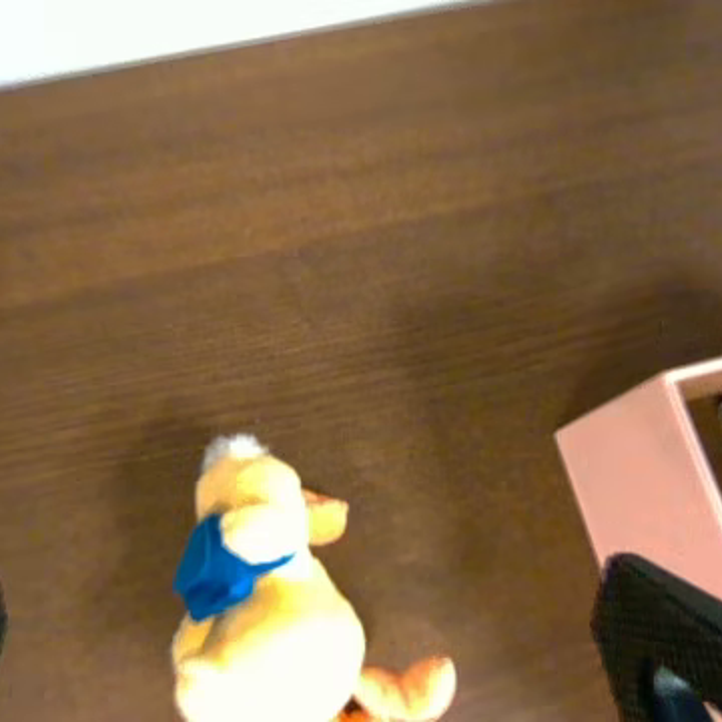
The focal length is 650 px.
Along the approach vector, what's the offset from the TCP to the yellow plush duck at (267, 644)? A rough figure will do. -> 10 centimeters
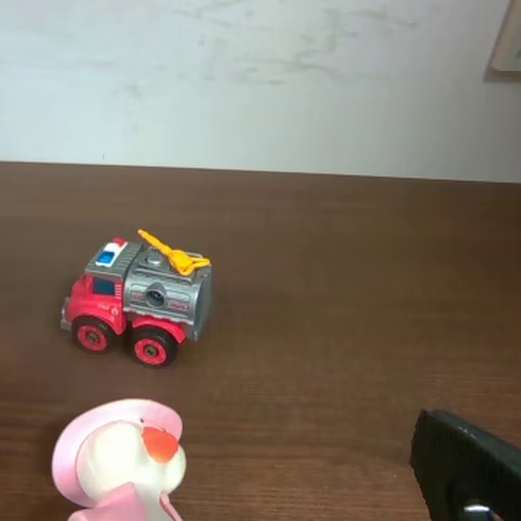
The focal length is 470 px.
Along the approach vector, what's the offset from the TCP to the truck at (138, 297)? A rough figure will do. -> 19 centimeters
